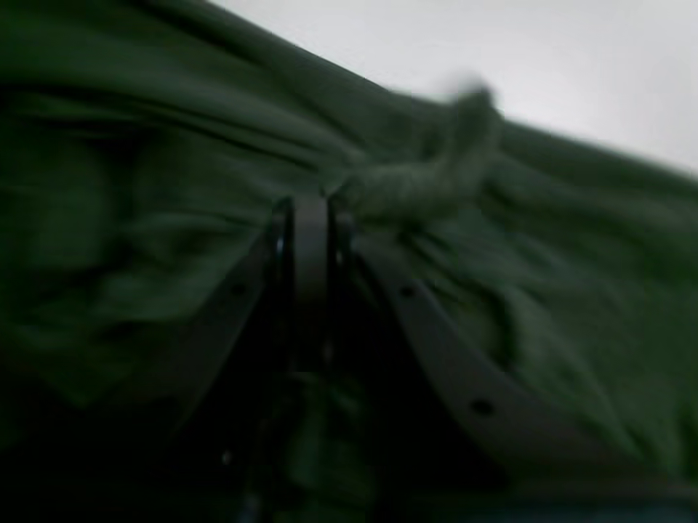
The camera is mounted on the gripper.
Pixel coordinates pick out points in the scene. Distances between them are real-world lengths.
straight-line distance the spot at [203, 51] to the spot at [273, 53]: 3 cm
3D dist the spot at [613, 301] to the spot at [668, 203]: 4 cm
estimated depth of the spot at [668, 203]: 14 cm
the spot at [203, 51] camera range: 15 cm
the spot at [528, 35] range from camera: 15 cm
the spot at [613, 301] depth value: 15 cm
